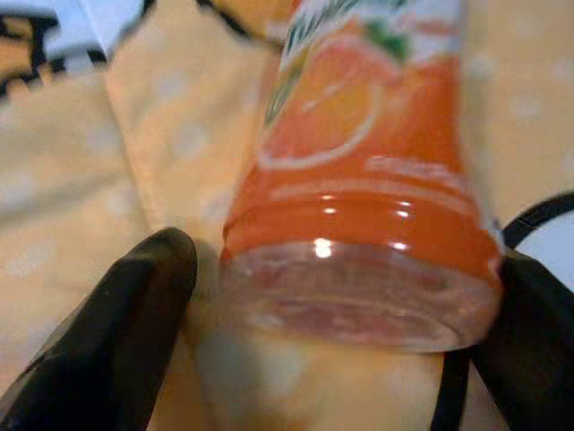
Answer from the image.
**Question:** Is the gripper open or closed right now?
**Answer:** The gripper is open, with its two fingers spread apart.

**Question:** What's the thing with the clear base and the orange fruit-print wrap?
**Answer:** A drink bottle

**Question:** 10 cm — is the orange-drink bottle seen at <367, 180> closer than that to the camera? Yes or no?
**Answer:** Yes.

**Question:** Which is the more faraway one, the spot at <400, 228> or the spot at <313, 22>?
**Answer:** The spot at <313, 22>.

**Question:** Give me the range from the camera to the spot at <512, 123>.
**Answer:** 11.5 cm.

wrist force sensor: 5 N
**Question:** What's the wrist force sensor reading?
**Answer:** 5 N

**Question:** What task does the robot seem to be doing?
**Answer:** Picking up a bottle

